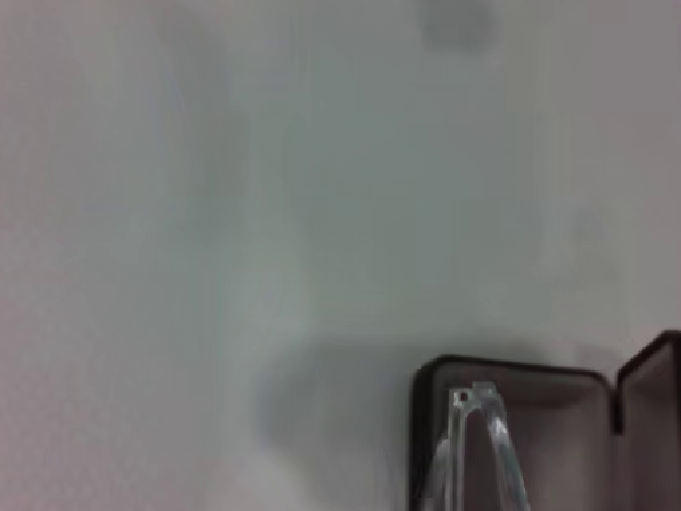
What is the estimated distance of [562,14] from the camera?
0.970ft

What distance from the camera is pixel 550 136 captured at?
0.923 feet

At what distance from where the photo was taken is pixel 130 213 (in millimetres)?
243

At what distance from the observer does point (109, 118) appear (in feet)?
0.814

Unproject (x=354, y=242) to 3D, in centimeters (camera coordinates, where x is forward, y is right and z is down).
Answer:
(25.5, 0.4, -0.4)

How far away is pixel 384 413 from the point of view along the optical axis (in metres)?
0.244

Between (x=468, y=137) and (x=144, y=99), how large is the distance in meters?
0.106

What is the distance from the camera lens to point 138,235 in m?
0.242

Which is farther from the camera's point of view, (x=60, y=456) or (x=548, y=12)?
(x=548, y=12)

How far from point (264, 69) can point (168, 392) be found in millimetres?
107

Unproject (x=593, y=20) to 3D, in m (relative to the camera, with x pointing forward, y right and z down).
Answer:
(0.299, 0.092, -0.085)

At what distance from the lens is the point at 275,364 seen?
240 mm

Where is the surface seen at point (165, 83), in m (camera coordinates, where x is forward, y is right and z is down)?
(0.254, -0.054, -0.053)

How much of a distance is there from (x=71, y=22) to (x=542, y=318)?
0.175 meters

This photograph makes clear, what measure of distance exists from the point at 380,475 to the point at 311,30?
0.145 metres

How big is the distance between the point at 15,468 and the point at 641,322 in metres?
0.196

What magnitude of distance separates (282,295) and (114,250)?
0.051 metres

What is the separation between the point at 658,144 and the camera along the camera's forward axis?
0.957 ft

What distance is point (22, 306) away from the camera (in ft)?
0.755
